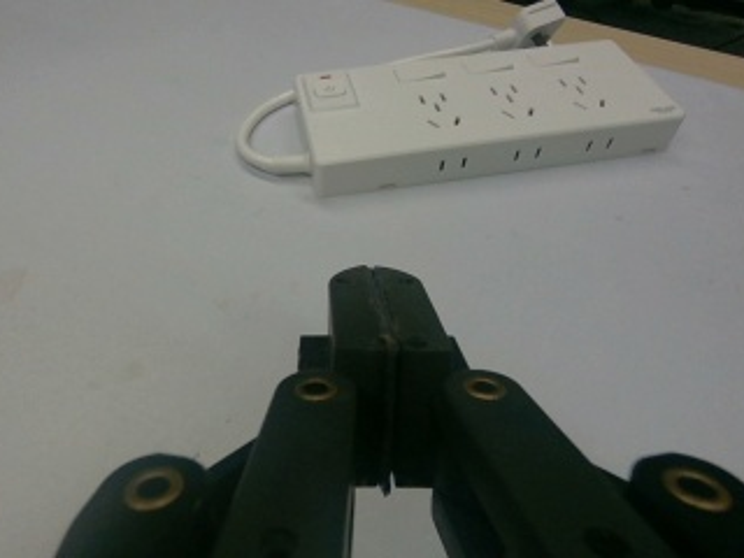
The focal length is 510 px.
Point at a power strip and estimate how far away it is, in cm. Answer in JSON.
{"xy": [489, 112], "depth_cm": 28.5}
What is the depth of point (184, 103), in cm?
33.9
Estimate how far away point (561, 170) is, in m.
0.292
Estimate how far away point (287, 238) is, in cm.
26.4
